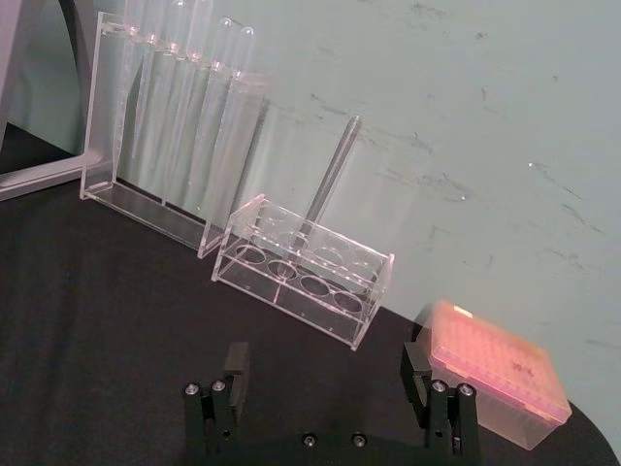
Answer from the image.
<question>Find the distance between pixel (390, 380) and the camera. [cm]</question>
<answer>It's about 34.0 centimeters away.</answer>
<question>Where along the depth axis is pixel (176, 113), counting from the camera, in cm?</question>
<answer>I'd say 42.5 centimeters.</answer>
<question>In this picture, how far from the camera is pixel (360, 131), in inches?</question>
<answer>It's roughly 14.8 inches from the lens.</answer>
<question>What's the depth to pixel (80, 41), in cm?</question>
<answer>It's 37.4 centimeters away.</answer>
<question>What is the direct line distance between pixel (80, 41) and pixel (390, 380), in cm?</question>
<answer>I'd say 44.0 centimeters.</answer>
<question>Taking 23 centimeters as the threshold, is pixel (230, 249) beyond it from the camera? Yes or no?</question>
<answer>yes</answer>
